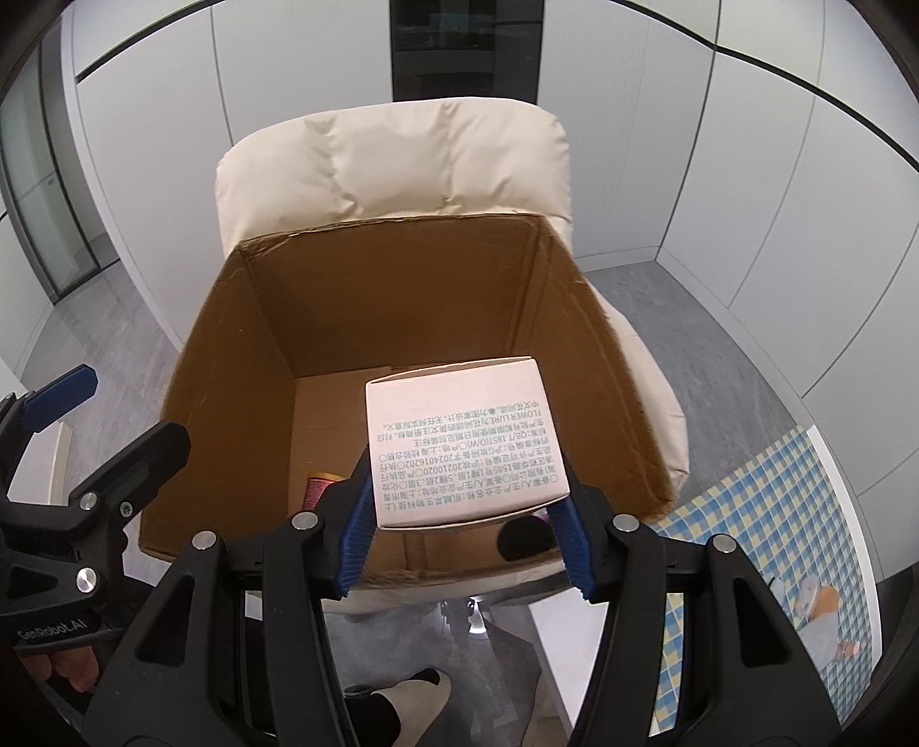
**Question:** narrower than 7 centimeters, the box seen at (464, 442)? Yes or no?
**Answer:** Yes.

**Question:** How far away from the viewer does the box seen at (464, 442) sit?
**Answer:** 9.2 centimeters.

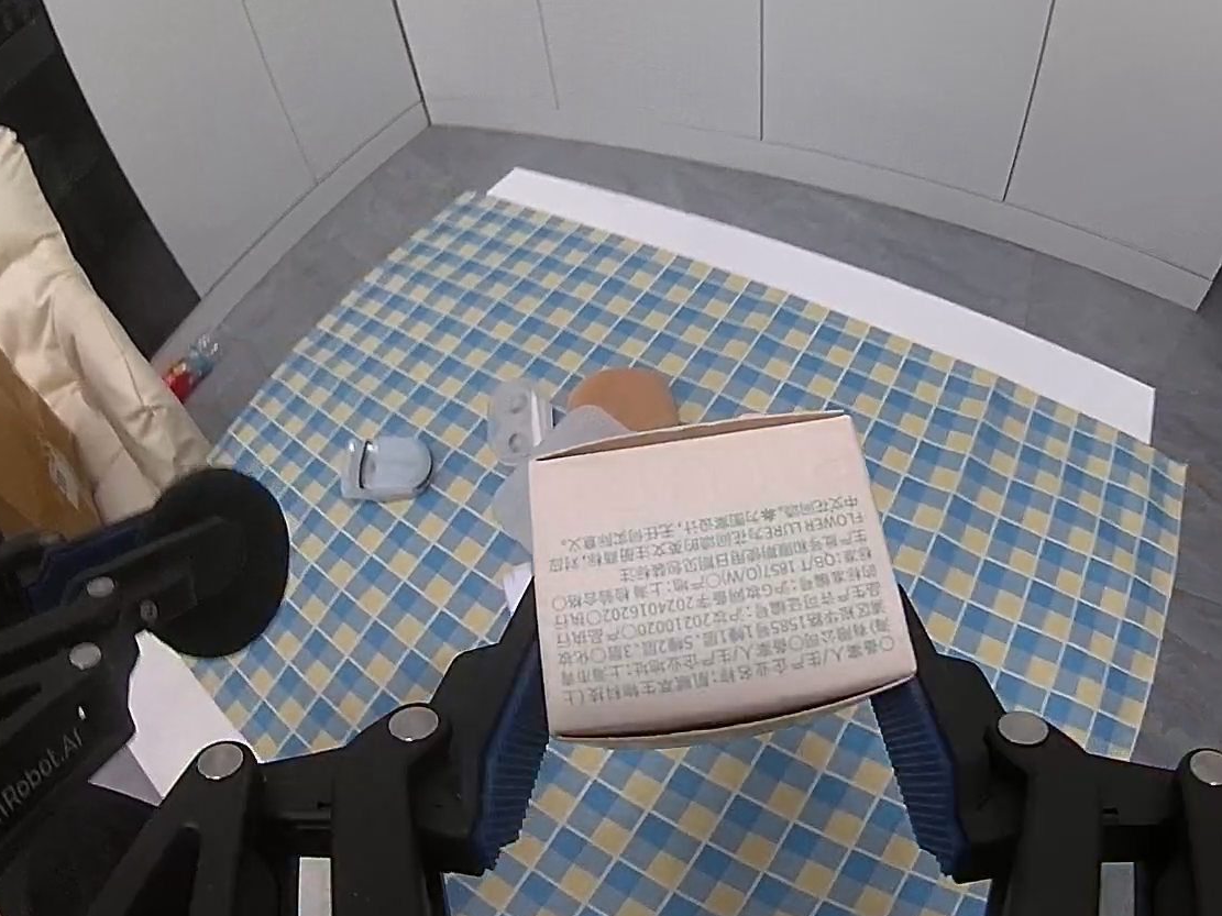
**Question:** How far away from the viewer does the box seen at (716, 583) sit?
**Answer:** 9.1 centimeters.

